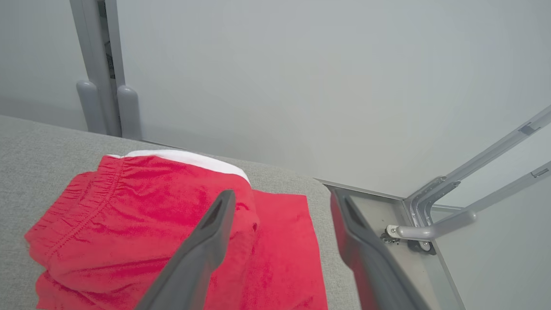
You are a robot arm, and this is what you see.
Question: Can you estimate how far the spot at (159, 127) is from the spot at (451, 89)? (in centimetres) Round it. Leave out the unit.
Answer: 71

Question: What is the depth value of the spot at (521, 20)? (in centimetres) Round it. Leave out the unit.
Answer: 42

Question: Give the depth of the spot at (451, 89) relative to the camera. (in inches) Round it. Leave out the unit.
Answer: 21

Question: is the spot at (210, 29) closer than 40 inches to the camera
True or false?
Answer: True

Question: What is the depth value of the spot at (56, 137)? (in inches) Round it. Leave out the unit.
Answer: 11

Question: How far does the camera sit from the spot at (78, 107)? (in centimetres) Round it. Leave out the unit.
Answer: 51

